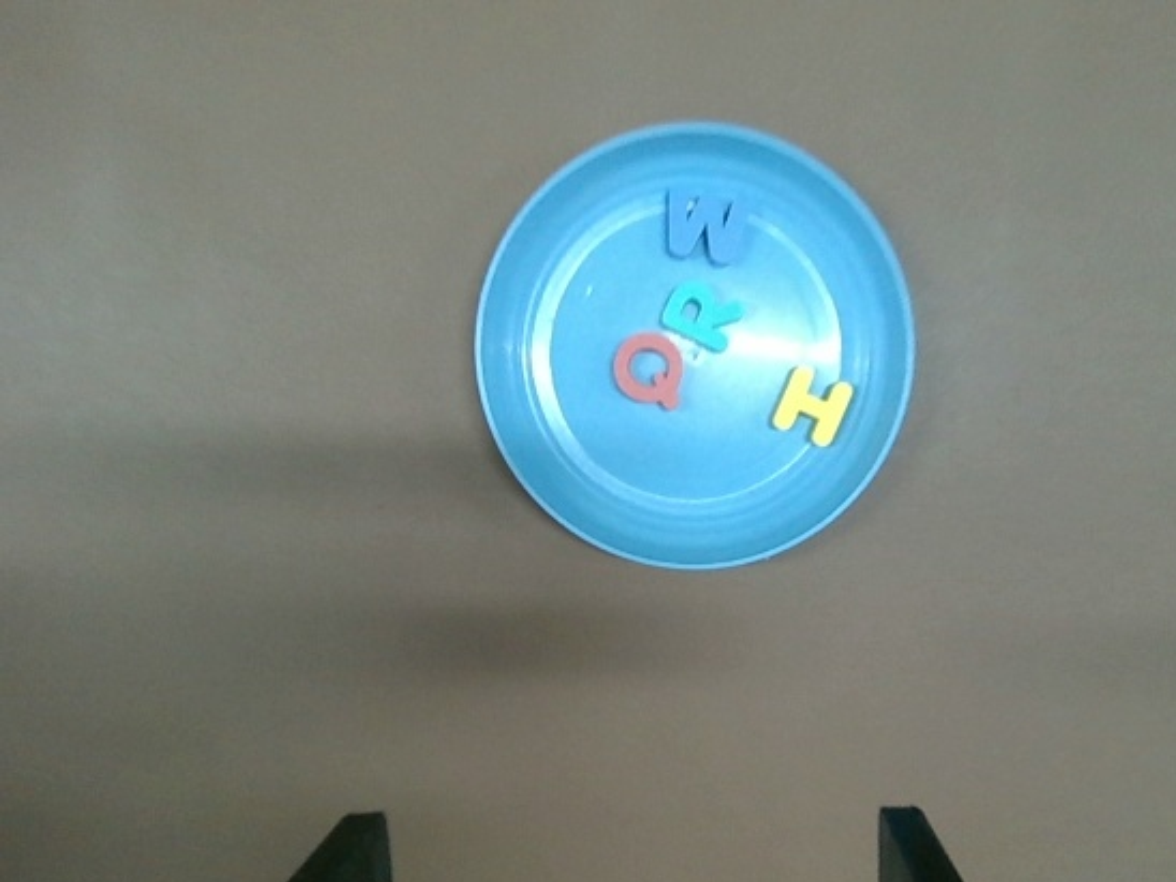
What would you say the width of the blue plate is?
19.6 cm.
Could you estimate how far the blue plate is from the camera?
38.3 cm.
